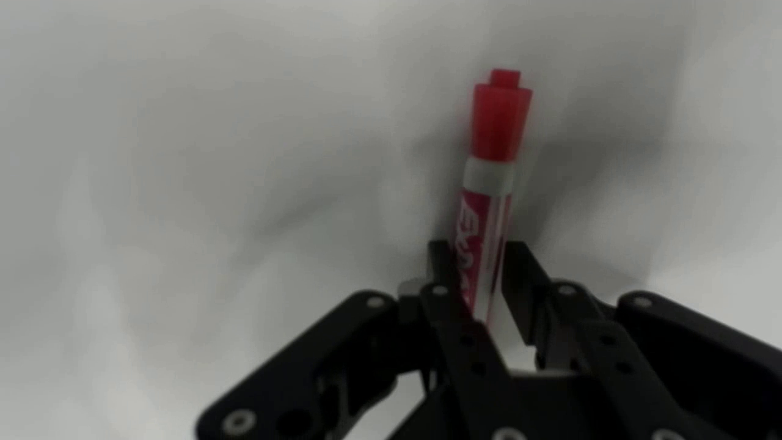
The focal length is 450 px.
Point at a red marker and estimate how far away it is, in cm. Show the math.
Location: (501, 98)
Opposite edges: (463, 189), (511, 198)
Size in pixels = √((511 - 463)² + (198 - 189)²) = 49 px
Physical size ≈ 1.5 cm
Depth = focal length × physical size / size in pixels = 450 × 1.5 / 49 = 13.8 cm
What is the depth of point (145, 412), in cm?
18.7
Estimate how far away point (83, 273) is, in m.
0.162
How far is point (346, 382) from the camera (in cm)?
10.4
